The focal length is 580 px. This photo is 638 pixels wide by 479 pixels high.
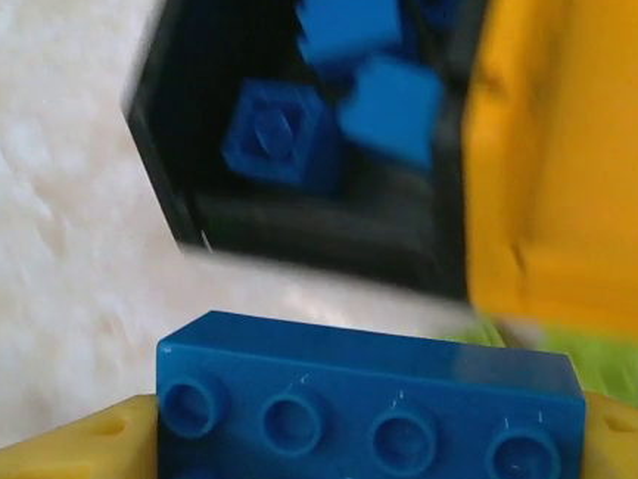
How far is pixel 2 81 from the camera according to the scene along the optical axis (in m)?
0.360

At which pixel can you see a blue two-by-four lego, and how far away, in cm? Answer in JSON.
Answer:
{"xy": [372, 435], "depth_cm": 7.8}

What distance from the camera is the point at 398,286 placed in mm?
198

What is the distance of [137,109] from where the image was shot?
20.0cm

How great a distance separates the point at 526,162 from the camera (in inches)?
7.24

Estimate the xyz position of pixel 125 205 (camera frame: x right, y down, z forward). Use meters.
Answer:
(-0.097, -0.017, 0.298)

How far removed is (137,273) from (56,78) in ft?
0.458

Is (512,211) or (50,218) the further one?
(50,218)

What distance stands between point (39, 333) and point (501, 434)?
0.283 metres

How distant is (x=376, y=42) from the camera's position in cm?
21.9

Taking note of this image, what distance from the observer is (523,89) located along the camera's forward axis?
160 mm

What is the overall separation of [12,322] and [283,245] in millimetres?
182

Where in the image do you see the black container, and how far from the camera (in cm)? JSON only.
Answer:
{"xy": [195, 199], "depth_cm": 22.5}

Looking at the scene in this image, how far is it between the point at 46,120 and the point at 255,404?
0.306m

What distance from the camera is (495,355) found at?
0.289 ft

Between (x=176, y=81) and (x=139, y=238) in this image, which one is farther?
(x=139, y=238)

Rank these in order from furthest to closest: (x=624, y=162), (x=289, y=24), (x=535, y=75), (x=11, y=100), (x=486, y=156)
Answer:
1. (x=11, y=100)
2. (x=289, y=24)
3. (x=624, y=162)
4. (x=535, y=75)
5. (x=486, y=156)

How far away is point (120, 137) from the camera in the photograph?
31.0cm

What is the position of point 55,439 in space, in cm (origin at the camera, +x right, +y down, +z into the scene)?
(-3.5, 2.6, 7.9)
